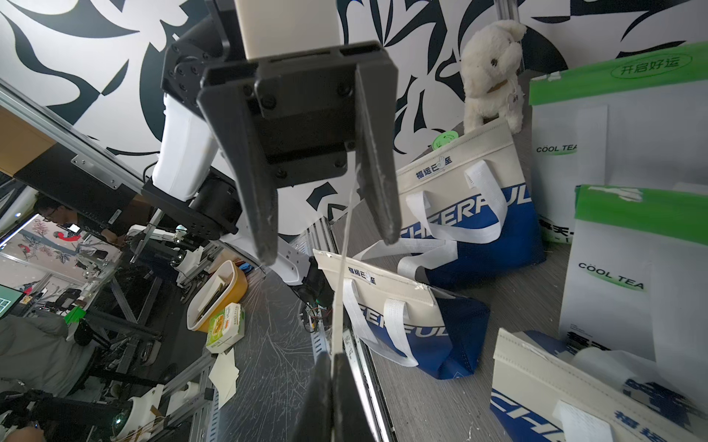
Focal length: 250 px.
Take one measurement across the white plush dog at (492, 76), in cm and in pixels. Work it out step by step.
True size ≈ 12.5 cm
Edge pixels: (461, 75), (517, 77)
Size in the image = √((517 - 461)² + (77 - 75)²) = 56 px
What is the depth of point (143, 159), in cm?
65.2
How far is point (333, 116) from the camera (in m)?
0.14
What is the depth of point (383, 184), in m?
0.11
